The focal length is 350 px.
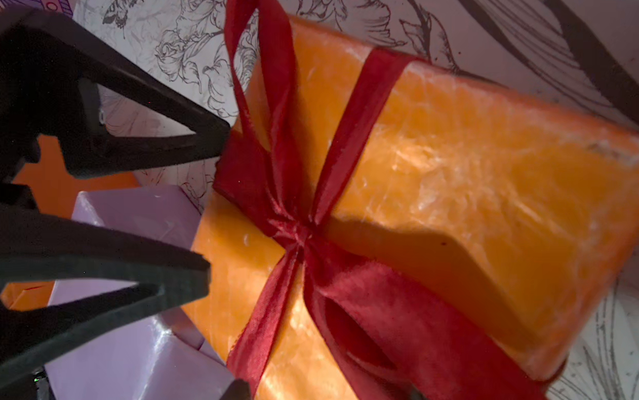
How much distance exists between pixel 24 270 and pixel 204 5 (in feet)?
0.923

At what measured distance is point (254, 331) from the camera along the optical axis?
0.129m

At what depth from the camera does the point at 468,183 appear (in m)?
0.091

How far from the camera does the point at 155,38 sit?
0.346m

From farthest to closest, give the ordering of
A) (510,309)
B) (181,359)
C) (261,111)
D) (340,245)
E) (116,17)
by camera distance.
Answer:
1. (116,17)
2. (181,359)
3. (261,111)
4. (340,245)
5. (510,309)

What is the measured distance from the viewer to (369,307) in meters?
0.093

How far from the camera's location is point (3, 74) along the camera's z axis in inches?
4.72

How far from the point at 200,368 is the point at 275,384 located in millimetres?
95

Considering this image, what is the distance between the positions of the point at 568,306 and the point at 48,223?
0.409ft

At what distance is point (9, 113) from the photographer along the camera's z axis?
0.130m

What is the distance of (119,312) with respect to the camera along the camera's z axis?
0.106m

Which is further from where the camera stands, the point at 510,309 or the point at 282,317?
the point at 282,317

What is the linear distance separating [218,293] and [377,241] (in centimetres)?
7.6

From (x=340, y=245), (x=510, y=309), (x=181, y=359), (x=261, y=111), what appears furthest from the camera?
(x=181, y=359)

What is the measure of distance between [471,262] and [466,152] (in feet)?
0.088

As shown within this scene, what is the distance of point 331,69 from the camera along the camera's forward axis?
4.63 inches

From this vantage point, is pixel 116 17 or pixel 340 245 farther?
pixel 116 17

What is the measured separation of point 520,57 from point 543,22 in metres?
0.016

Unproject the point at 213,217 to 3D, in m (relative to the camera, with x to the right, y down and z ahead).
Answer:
(-0.046, 0.007, 0.150)

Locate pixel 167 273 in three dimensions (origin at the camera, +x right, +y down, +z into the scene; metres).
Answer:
(-0.043, 0.020, 0.100)

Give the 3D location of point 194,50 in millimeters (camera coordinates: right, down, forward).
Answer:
(-110, -122, 306)

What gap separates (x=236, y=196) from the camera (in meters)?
0.142

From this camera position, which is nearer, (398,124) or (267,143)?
(398,124)
